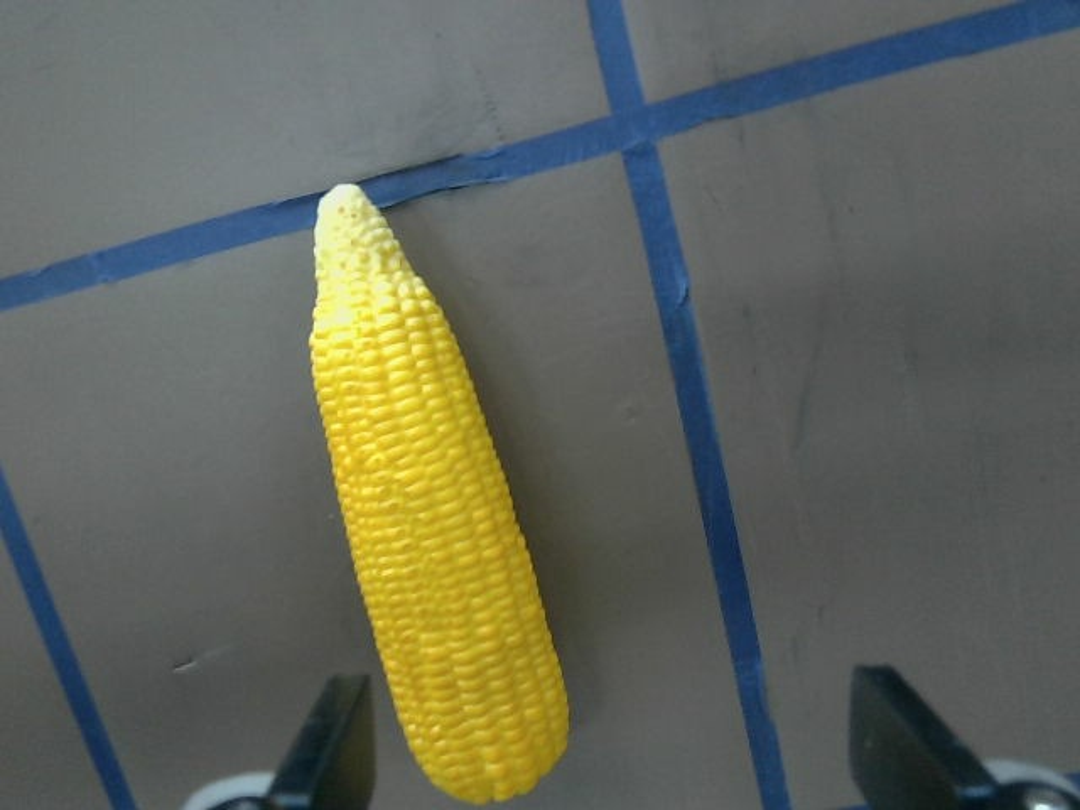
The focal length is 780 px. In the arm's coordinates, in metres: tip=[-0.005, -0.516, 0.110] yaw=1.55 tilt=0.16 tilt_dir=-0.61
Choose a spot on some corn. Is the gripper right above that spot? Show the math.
Corn: pixel (441, 556)
Spot straight below the gripper: (608, 509)
Error right in the image ≈ -0.047 m
Error up in the image ≈ 0.001 m
Image right, in the arm's axes = (cos(yaw), sin(yaw)) = (cos(1.55), sin(1.55)) = (0.021, 1.000)
Image up, in the arm's axes = (-sin(yaw), cos(yaw)) = (-1.000, 0.021)
Move = error right · image right + error up · image up = -0.047 · (0.021, 1.000) + 0.001 · (-1.000, 0.021) = (-0.002, -0.047) m
New position = tip + move = (-0.005, -0.516) + (-0.002, -0.047) = (-0.007, -0.563) m
Length of the move = √((-0.002)² + (-0.047)²) = 0.047 m
Lined up (within 0.02 m)? 0.047 ≥ 0.02, so no
